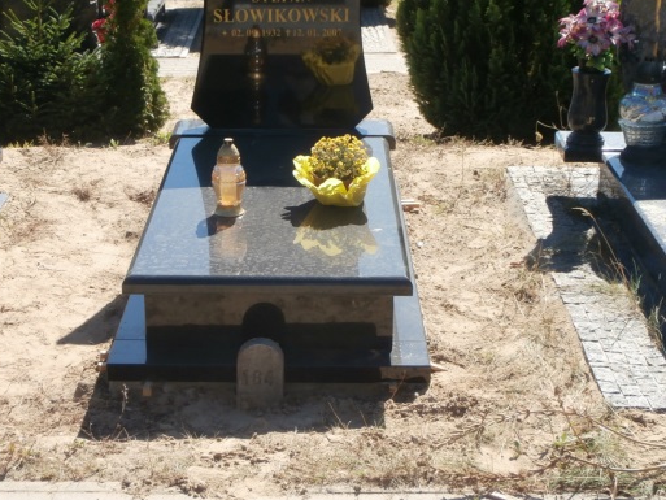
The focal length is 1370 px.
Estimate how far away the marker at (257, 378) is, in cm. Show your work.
Edge pixels: (260, 337), (260, 408)
True span parallel to the image plane ≈ 19.4 cm
Apparent span = 408 - 337 = 71 px
Depth = focal length × true span / apparent span = 1370 × 19.4 / 71 = 374.3 cm
